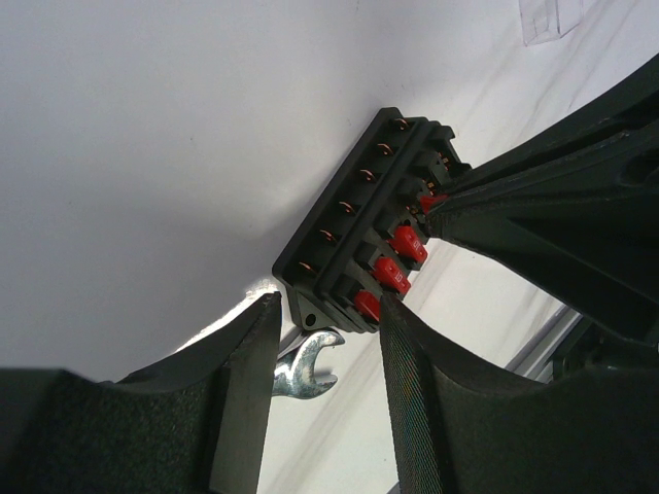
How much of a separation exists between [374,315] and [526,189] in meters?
0.070

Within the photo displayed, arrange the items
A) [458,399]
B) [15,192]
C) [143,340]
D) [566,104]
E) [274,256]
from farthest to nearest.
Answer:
[566,104], [274,256], [143,340], [15,192], [458,399]

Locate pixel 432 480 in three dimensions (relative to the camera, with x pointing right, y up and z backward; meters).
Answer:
(0.019, -0.043, -0.075)

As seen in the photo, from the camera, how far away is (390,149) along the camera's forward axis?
173mm

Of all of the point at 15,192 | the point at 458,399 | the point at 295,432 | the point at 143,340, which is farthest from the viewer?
the point at 295,432

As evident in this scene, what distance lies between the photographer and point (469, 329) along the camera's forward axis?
272mm

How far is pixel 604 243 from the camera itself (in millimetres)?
117

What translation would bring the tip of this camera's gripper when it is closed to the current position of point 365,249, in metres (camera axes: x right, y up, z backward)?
(0.020, 0.018, -0.004)

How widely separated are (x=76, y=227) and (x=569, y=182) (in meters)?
0.138

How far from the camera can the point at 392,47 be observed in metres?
0.185

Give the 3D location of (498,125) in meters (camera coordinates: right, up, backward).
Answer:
(0.107, 0.079, -0.254)

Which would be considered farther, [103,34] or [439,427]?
[103,34]

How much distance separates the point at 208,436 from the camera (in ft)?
0.226

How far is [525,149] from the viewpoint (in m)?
0.128

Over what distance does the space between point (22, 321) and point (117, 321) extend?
2.5cm

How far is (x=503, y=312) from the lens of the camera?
0.300 m

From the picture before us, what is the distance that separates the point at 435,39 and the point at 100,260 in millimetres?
184

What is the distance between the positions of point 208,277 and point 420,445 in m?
0.095

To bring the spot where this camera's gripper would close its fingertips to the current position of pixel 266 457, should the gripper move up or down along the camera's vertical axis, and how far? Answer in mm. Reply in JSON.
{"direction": "down", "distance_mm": 74}

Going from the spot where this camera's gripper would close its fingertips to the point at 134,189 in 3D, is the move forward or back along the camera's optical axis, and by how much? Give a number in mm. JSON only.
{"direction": "back", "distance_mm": 24}

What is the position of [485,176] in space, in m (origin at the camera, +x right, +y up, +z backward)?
(0.053, 0.025, -0.138)

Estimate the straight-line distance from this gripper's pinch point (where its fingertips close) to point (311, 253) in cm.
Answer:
1.8

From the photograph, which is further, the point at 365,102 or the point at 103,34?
the point at 365,102

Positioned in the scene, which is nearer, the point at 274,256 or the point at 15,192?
the point at 15,192

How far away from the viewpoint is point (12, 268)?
0.358ft

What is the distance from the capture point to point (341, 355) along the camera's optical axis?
0.645 ft

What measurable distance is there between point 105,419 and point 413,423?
66 millimetres
